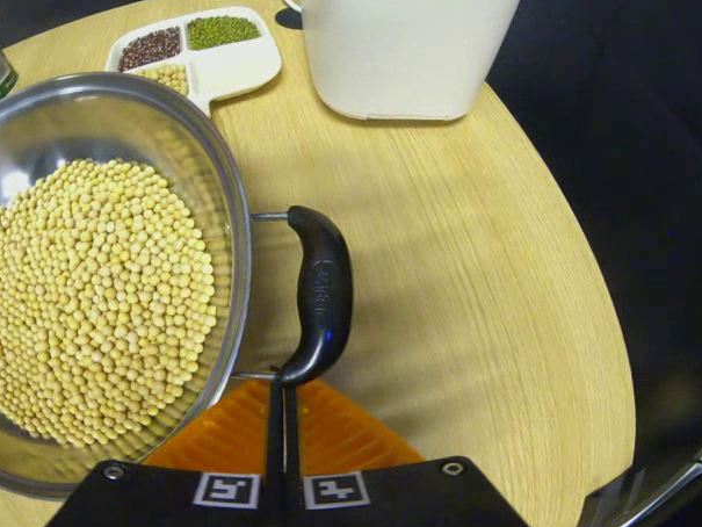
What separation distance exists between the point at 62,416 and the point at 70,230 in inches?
5.07

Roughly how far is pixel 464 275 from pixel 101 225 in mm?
217

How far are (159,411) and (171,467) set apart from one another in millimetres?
98

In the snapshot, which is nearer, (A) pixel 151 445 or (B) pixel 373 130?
(A) pixel 151 445

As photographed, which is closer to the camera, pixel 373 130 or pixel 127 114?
pixel 127 114

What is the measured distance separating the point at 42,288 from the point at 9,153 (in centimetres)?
11.6

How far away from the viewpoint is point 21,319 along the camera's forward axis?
159 millimetres

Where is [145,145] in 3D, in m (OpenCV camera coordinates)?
(-0.121, -0.078, 0.186)

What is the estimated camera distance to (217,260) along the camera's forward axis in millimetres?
183

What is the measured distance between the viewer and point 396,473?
7.4 cm

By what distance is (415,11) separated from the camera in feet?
0.477

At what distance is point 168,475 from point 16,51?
0.547m

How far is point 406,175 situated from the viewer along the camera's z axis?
8.99 inches

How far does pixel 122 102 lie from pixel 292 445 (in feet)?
0.693

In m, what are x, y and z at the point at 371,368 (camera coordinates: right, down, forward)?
(0.013, 0.062, 0.188)

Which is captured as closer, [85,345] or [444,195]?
[85,345]

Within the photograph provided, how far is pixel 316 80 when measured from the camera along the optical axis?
22.0 centimetres

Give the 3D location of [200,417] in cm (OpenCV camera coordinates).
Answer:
(-4.3, 5.6, 10.0)

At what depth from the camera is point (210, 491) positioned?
0.062 metres

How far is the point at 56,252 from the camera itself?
0.174m

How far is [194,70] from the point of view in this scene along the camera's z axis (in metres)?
0.228
